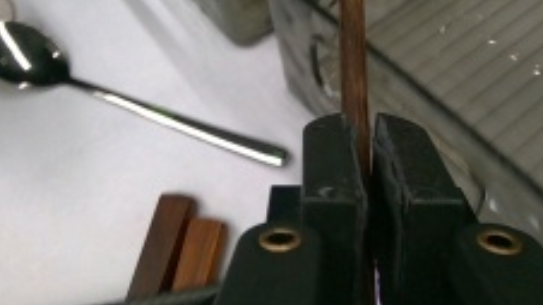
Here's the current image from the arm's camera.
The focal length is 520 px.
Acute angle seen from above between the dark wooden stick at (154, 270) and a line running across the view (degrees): 79 degrees
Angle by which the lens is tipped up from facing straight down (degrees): 33 degrees
